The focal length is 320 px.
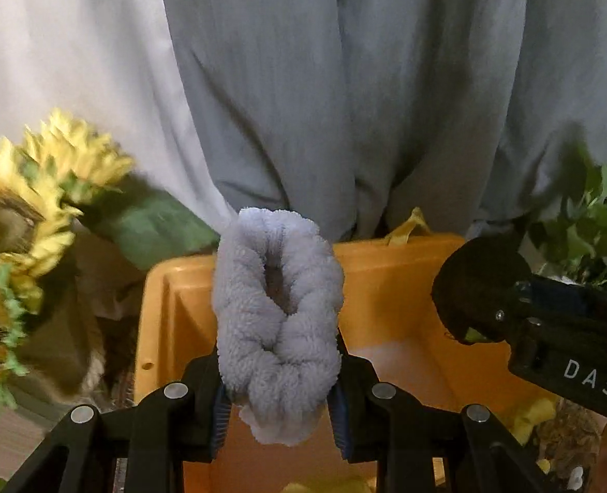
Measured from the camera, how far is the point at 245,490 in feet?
0.667

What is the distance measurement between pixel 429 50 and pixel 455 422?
30.5cm

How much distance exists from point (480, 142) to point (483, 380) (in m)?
0.225

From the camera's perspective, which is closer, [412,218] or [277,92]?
[277,92]

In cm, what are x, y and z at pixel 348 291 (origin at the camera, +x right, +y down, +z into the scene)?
(4.0, 4.0, 27.7)

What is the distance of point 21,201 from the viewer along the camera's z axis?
124 millimetres

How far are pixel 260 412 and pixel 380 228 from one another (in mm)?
316

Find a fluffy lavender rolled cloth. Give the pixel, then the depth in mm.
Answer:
[277,313], 98 mm

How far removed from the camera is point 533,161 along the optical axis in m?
0.324

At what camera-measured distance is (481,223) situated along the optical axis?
44.8 cm

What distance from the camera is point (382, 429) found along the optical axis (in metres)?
0.069

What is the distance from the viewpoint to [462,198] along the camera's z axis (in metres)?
0.313

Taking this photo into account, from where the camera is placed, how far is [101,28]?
0.163m

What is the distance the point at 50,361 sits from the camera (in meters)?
0.149

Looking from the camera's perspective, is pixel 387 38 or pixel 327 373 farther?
pixel 387 38

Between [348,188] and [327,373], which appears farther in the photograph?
[348,188]

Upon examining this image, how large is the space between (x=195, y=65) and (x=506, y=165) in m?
0.395

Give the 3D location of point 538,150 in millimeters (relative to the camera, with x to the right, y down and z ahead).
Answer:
(301, -121, 308)
